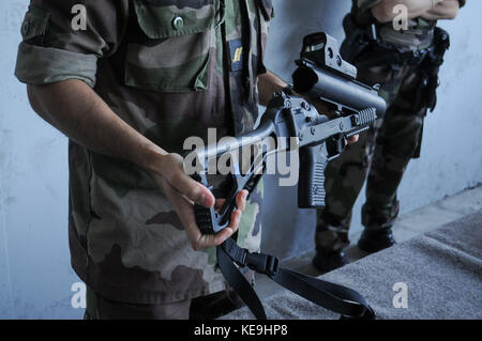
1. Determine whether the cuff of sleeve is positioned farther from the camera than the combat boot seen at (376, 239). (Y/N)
N.
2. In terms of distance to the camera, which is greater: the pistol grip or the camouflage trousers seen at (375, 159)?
The camouflage trousers.
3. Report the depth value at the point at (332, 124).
1.58 metres.
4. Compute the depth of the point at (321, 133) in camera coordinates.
1.55 metres.
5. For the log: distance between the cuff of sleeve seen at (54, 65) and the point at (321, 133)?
0.57 metres.
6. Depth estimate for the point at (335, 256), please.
3.02 metres.
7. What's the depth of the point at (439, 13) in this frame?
2.57 metres.
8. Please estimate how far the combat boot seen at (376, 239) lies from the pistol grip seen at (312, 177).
1.76 metres.
